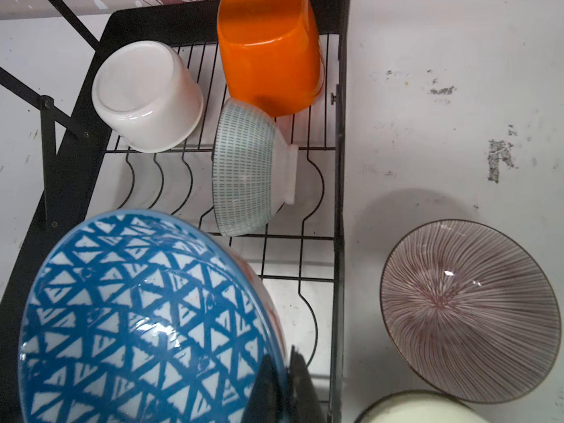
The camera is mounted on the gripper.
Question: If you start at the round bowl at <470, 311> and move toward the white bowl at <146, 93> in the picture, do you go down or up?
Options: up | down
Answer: up

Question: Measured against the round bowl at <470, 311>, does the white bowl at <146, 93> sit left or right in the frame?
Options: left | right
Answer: left

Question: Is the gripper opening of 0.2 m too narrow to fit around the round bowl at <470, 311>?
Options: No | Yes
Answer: No

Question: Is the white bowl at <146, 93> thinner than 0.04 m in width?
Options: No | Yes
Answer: No

